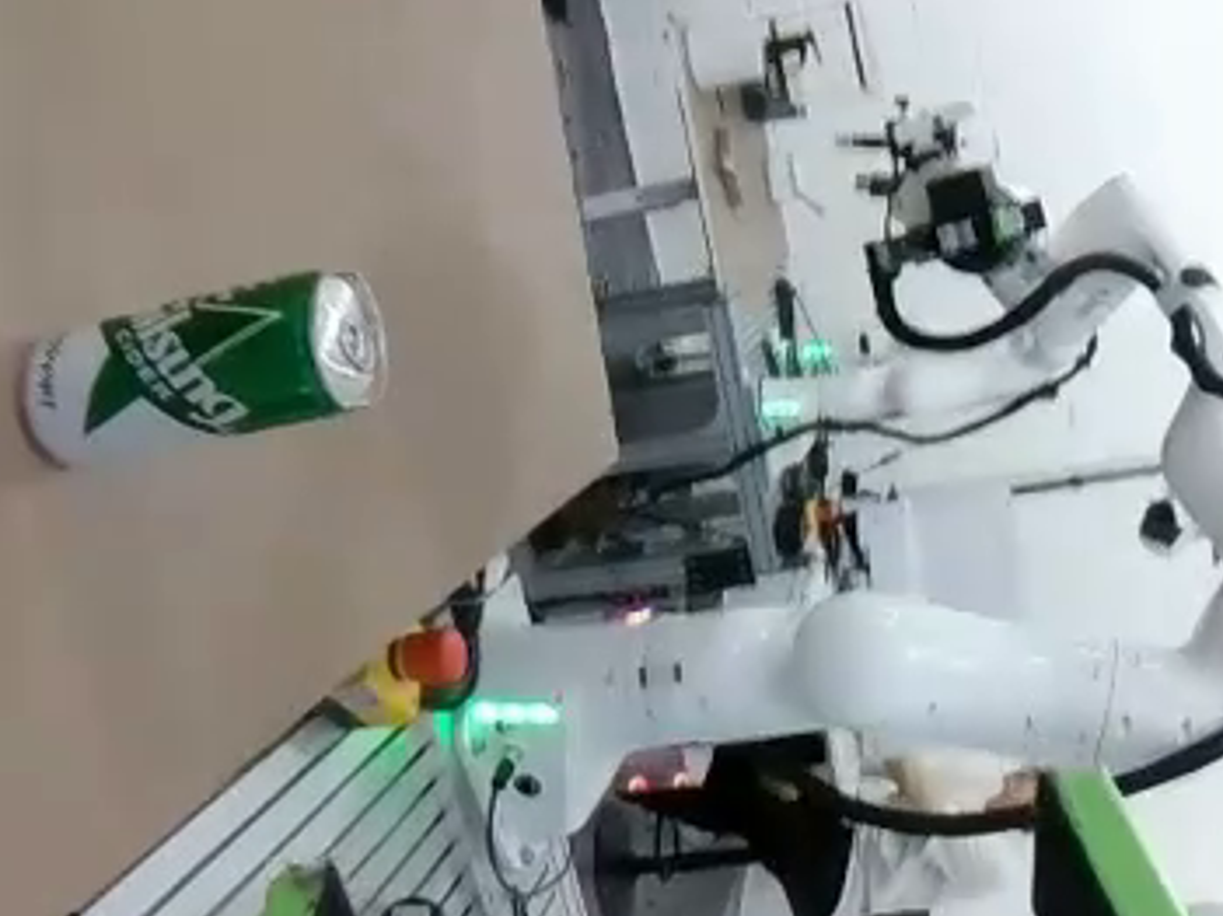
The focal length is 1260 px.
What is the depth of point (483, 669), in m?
1.033
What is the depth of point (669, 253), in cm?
400.1
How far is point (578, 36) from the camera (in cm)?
413.3
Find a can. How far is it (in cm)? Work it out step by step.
Position in the image: (288, 351)
Edge pixels: (189, 303), (215, 433)
Size in the image = √((215 - 189)² + (433 - 303)²) = 133 px
Physical size ≈ 4.6 cm
Depth = focal length · physical size / size in the image = 1260 · 4.6 / 133 = 43.6 cm
